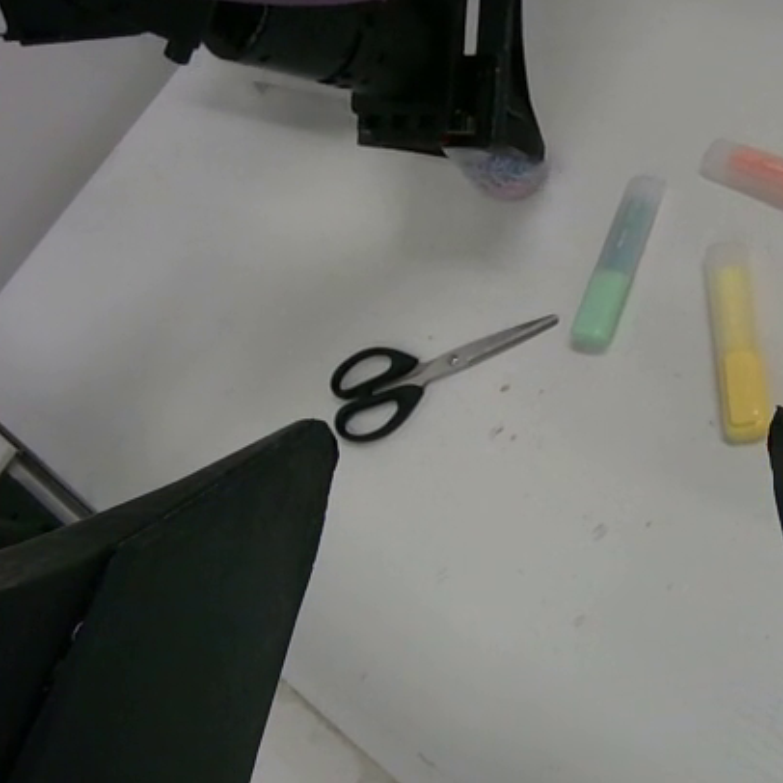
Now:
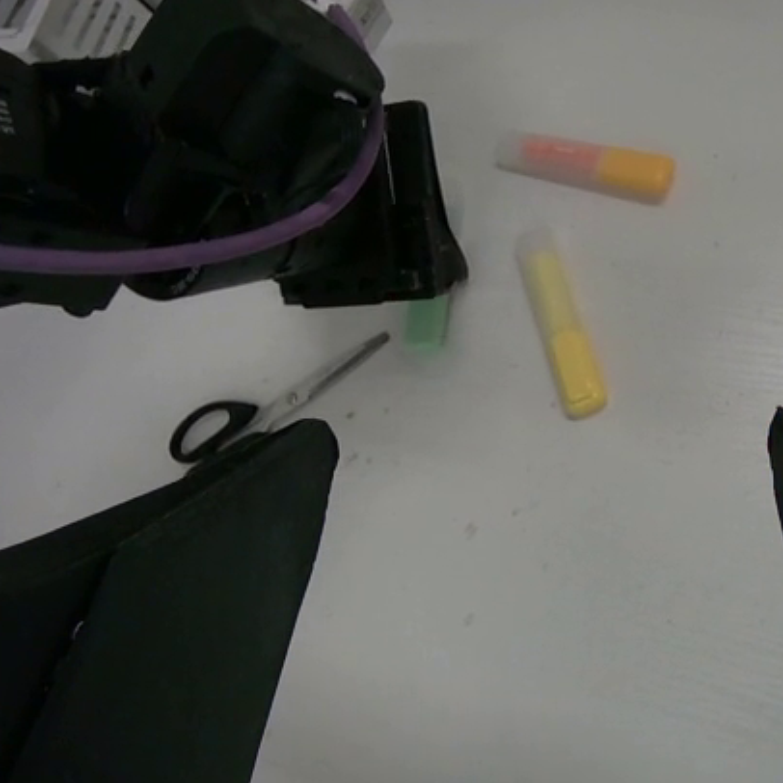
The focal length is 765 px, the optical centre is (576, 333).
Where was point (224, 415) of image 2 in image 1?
[386, 361]
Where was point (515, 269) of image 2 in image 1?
[700, 278]
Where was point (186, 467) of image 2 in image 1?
[341, 403]
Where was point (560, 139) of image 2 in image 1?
[773, 156]
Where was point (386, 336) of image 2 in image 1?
[555, 320]
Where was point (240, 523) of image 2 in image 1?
on the gripper
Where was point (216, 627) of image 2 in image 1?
on the gripper
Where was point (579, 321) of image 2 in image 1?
[757, 344]
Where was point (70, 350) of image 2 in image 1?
[265, 271]
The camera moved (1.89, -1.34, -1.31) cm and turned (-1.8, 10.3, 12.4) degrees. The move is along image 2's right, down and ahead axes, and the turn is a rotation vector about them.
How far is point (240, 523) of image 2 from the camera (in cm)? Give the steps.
In image 1: it moves with the camera, so can't triangulate
Estimated depth ≈ 10.8 cm
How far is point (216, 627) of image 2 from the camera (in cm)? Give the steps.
In image 1: it moves with the camera, so can't triangulate
Estimated depth ≈ 10.1 cm
